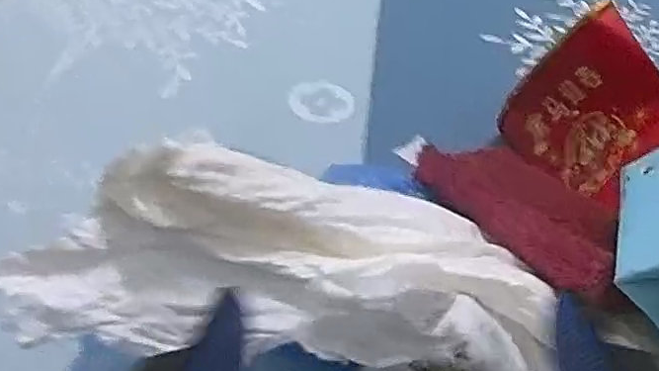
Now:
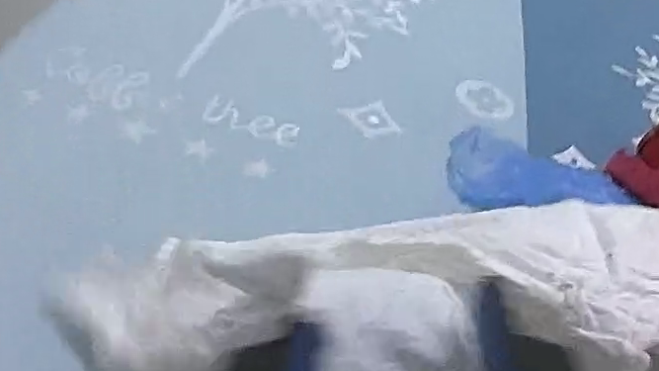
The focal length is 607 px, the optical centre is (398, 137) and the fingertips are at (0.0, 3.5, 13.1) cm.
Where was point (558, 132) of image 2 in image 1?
[405, 123]
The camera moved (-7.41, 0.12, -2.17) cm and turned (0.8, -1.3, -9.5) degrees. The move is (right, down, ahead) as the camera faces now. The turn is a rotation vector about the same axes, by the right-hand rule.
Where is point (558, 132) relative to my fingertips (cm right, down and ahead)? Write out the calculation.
Match in image 1: (405, 123)
Lens distortion: small
With the camera's turn undone = (405, 123) rotated by (-0.8, 1.3, 9.5) degrees = (420, 134)
Shift in x = 420 - 558 = -138 px
Pixels from centre = 420 - 398 = 22 px
Depth = (focal length * move right - pixels from centre * move ahead) / shift = (607 * (-7.41) - 22 * (-2.17)) / (-138) = (-4497.87 - (-47.74)) / (-138) = -4450.13 / (-138) = 32.2 cm
Right of the camera: about 8.7 cm
Down from the camera: about -0.3 cm
From the fingertips = (right, down, depth) - fingertips = (8.7, -0.3, 32.2) - (0.0, 3.5, 13.1) = (8.7, -3.8, 19.1) cm
Between the fingers? no
